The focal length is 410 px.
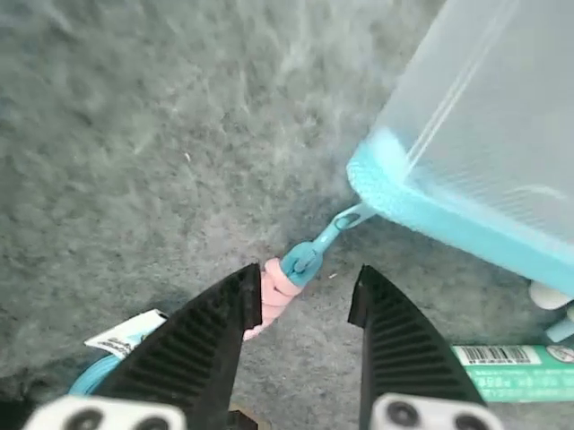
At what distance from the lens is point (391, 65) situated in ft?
0.370

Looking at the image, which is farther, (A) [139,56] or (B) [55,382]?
(B) [55,382]

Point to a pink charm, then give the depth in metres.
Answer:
[271,290], 0.141 metres

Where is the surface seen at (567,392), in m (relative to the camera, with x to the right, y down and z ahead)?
(0.112, 0.072, 0.159)

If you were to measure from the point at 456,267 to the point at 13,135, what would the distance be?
0.150 meters

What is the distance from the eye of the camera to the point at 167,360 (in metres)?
0.090

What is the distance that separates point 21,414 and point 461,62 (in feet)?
0.684

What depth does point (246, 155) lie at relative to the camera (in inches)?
4.91

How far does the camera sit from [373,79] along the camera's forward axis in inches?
4.51

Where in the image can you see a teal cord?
(91,377)

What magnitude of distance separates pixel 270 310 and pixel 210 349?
5.1 cm

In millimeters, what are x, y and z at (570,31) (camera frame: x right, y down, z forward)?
(78, -48, 109)

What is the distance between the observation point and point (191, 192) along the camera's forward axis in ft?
0.429

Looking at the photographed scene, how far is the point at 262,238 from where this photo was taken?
139 millimetres

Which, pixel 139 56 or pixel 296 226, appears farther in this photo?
pixel 296 226

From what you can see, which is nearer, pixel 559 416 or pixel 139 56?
pixel 139 56

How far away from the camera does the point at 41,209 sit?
13.4 centimetres

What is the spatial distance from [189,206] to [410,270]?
0.080m

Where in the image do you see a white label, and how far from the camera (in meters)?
(126, 334), 0.157 meters

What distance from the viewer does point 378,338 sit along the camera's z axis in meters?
0.099
